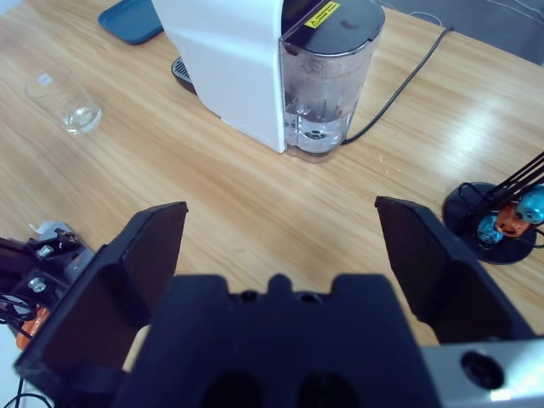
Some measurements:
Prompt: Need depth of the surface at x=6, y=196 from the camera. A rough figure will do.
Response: about 383mm

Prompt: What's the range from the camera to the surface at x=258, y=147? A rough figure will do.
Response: about 391mm

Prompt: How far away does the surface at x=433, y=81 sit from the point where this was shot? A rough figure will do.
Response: about 423mm

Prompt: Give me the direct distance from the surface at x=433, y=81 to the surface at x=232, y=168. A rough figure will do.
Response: about 370mm

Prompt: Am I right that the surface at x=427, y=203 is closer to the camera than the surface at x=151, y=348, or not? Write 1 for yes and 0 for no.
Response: 0

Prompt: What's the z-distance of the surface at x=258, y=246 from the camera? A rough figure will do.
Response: about 327mm

